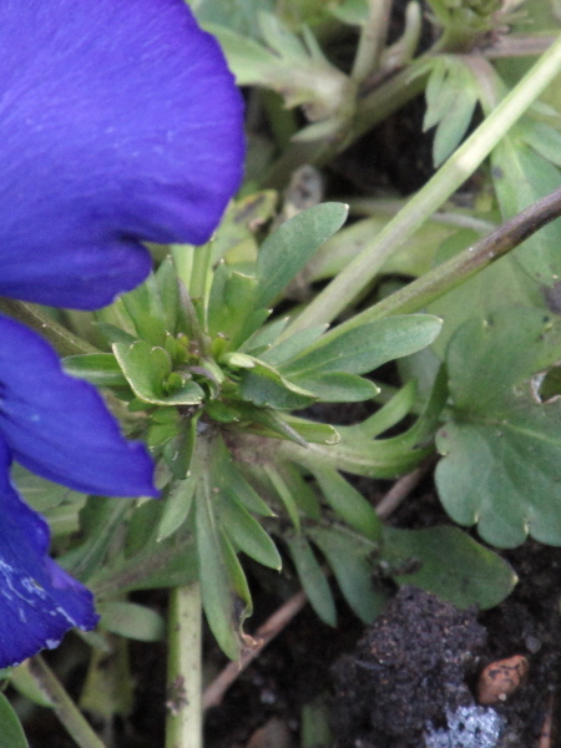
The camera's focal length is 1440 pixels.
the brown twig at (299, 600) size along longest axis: 4.6 cm
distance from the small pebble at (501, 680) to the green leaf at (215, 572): 3.9 cm
